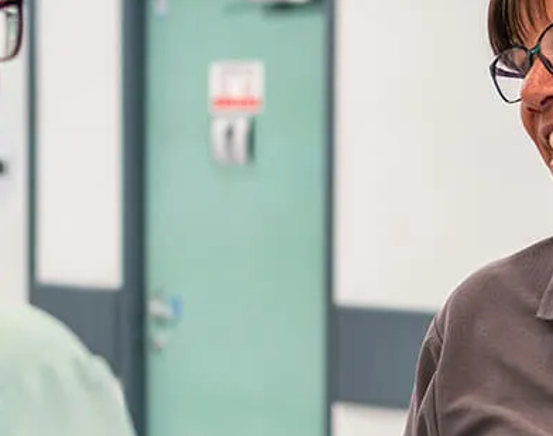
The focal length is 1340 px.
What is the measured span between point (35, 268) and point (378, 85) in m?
1.75

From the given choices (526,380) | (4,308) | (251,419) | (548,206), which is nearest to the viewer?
(4,308)

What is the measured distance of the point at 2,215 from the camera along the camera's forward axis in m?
5.49

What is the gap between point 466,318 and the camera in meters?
1.55

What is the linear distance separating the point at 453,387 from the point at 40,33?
4.02 m

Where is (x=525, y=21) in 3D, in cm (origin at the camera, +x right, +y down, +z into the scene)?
(29, -22, 154)

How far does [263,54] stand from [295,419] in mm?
1276

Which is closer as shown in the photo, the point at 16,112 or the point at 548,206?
the point at 548,206

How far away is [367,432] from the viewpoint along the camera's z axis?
4.36m

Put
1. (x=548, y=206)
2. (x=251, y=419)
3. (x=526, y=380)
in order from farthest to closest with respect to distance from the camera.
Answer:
1. (x=251, y=419)
2. (x=548, y=206)
3. (x=526, y=380)

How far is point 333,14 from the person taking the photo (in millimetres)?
4426

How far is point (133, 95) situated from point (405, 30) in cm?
119

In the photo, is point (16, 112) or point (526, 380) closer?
point (526, 380)

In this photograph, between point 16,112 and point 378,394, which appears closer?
point 378,394

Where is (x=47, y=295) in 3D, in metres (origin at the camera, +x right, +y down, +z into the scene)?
(-0.90, 0.31, 5.28)

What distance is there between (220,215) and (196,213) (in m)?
0.11

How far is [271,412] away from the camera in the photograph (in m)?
4.69

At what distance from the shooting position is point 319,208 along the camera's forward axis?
4561 mm

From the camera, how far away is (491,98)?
4.12 m

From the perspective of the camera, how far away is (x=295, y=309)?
15.2 ft

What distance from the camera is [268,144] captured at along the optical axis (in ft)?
15.4

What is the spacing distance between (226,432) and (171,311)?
497mm

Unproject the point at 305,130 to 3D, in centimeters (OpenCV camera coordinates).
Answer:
(10, -30, 459)
